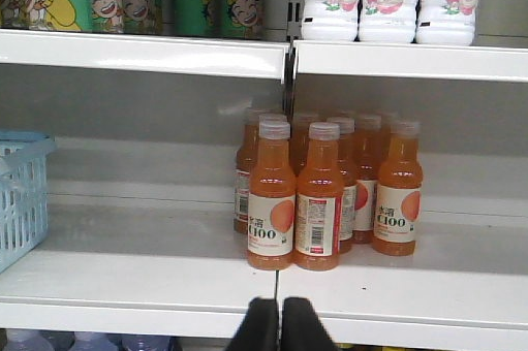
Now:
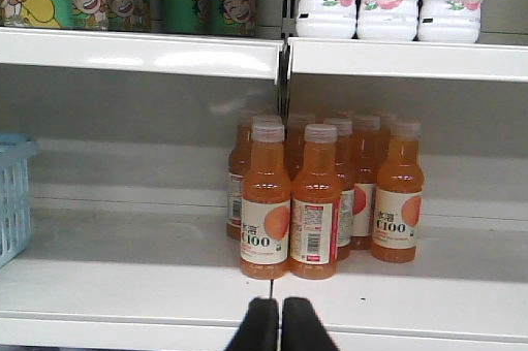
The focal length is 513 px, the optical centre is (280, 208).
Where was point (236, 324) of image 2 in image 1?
[243, 311]
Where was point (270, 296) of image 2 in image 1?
[275, 286]
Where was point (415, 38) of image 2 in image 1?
[414, 41]
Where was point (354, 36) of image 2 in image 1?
[356, 39]
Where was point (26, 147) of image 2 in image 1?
[44, 144]
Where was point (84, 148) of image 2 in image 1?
[97, 146]
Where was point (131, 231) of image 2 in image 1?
[143, 226]
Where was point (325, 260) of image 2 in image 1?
[329, 252]
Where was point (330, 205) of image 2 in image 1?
[333, 200]
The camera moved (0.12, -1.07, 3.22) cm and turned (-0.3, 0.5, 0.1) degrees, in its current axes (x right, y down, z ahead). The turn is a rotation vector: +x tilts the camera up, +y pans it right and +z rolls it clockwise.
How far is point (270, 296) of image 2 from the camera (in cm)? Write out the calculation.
Same point in image 1: (275, 286)
Lens distortion: small
With the camera's turn undone = (275, 286) rotated by (0.3, -0.5, -0.1) degrees = (271, 283)
Shift in y = 283 - 296 = -13 px
Pixels from centre = 283 - 208 = 75 px
Depth = (focal length * move down - pixels from centre * move ahead) / shift = (513 * (-1.07) - 75 * 3.22) / (-13) = (-548.91 - 241.5) / (-13) = -790.41 / (-13) = 60.8 cm
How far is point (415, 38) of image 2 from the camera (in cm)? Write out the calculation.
Same point in image 1: (414, 41)
Lens distortion: small
With the camera's turn undone = (414, 41) rotated by (0.3, -0.5, -0.1) degrees = (409, 38)
Shift in x = 409 - 415 = -6 px, too small to triangulate
Depth by eye: about 55.3 cm
